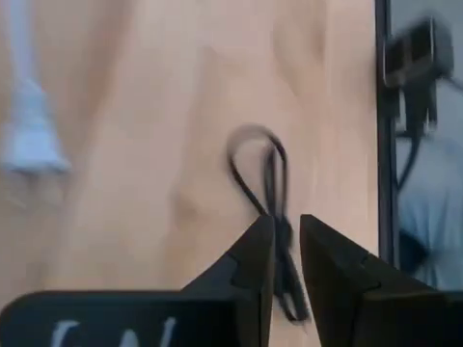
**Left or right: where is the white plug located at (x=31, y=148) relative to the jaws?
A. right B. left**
B

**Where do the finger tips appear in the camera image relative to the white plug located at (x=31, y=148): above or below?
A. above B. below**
B

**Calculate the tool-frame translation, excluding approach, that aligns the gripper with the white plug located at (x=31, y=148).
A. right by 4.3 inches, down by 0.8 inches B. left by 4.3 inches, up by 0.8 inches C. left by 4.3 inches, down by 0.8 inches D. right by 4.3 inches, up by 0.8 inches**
B

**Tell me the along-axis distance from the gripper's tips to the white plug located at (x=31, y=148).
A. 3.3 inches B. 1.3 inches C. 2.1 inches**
B

